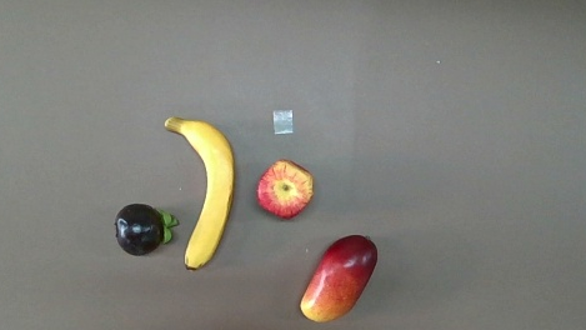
> will need to grip the apple at (285, 189), how wide is it
Answer in metres. Return JSON.
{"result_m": 0.06}
> What's the camera depth reading for the apple at (285, 189) (metres)? Return JSON.
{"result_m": 0.56}
> What is the depth value of the banana at (211, 193) (metres)? Return JSON.
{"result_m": 0.59}
